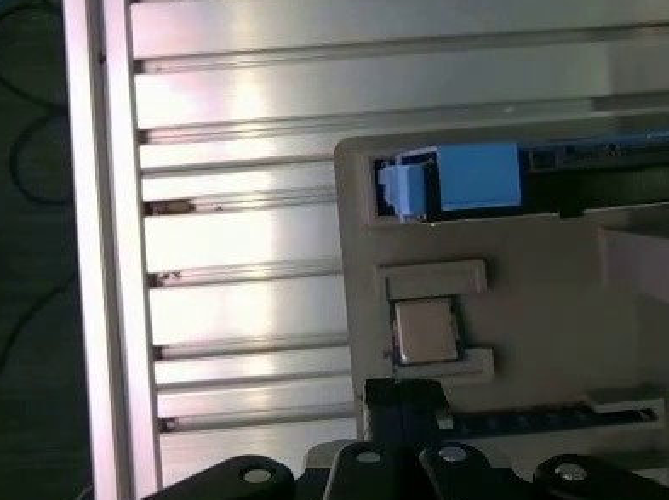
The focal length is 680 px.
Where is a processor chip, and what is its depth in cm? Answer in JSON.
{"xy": [421, 330], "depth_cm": 35.9}
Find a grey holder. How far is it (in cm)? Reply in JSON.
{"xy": [562, 313], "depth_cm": 37.0}
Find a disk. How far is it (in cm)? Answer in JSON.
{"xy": [548, 179], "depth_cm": 22.4}
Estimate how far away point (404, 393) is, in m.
0.15
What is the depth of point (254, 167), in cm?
37.9
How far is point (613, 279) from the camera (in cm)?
36.7
